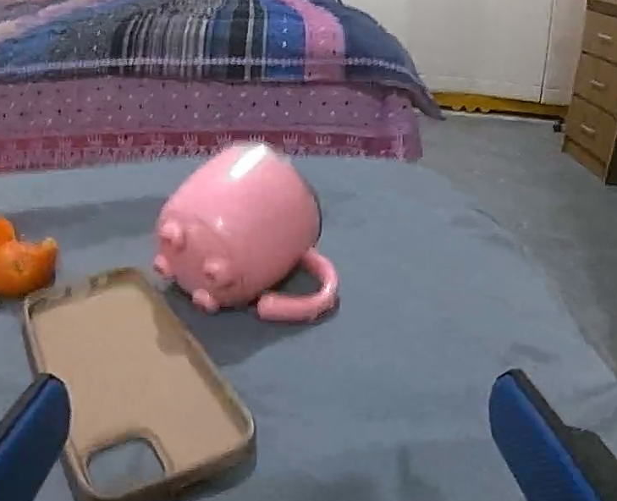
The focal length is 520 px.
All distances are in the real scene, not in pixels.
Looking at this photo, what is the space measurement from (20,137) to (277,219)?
42.93 inches

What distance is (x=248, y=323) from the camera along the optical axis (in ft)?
0.890

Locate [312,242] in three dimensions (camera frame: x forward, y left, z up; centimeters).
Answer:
(29.5, -0.2, 0.5)

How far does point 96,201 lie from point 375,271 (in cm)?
19.0

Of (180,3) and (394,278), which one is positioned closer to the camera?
(394,278)

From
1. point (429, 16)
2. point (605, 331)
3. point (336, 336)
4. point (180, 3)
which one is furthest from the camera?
point (429, 16)

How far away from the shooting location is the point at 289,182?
0.274 metres

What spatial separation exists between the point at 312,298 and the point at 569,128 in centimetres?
225.0

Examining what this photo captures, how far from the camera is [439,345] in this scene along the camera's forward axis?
261 millimetres

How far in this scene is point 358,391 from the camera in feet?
0.763

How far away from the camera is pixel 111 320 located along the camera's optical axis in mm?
261

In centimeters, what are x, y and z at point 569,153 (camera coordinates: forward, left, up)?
(212.2, -118.4, 42.1)

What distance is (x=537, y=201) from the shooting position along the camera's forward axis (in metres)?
1.659

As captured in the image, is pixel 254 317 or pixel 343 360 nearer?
pixel 343 360

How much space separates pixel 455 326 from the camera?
0.274 meters

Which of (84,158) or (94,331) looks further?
(84,158)

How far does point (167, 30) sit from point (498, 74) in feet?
6.502

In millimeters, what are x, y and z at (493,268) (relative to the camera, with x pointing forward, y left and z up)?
(322, -119, -13)

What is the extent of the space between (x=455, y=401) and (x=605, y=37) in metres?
2.105

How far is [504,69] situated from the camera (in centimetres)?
248.7

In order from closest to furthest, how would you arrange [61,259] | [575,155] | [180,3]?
[61,259]
[180,3]
[575,155]

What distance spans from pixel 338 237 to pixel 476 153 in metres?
1.854

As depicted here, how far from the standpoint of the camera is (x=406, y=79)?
42.82 inches
